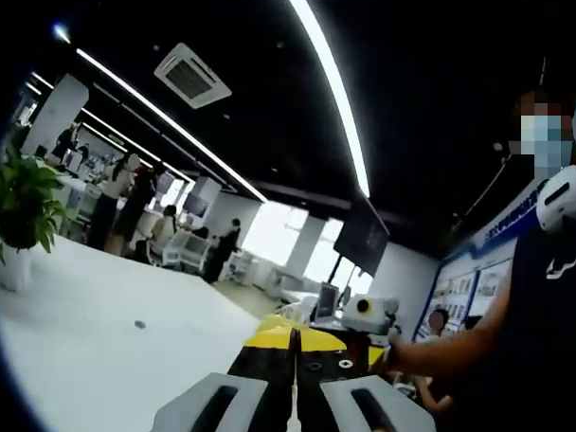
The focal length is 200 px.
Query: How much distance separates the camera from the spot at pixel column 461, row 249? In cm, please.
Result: 253.9 centimetres
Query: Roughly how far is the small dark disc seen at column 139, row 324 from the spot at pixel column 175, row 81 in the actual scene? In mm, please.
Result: 2598 millimetres
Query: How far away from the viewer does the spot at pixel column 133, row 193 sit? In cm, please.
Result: 199.4 centimetres
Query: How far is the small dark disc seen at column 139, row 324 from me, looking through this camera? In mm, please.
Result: 419 millimetres
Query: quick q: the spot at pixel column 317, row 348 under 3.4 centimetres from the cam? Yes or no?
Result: No
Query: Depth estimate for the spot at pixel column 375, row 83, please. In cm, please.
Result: 137.3 centimetres
